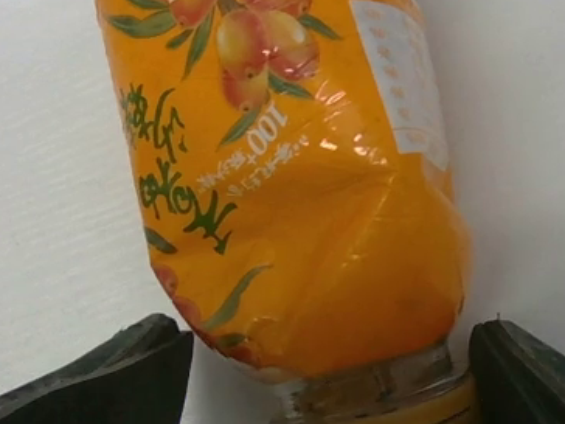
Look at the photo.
Depth reading at the orange bottle located at (294, 157)?
=> ~108 mm.
The spot at pixel (561, 264) is how far from the camera?
=> ~149 mm.
What's the 3D distance the spot at pixel (492, 308) to the orange bottle located at (294, 157)?
=> ~69 mm.
Identify the one closer to the camera: the spot at pixel (295, 149) or the spot at pixel (0, 271).
=> The spot at pixel (295, 149).
How far is the spot at pixel (492, 308) from where the picture was taken?
=> ~150 mm.
The spot at pixel (438, 420) is how far from the spot at pixel (90, 393)?
=> ~56 mm.
How far is the spot at pixel (0, 271) away from the spot at pixel (110, 317)?
=> ~33 mm.
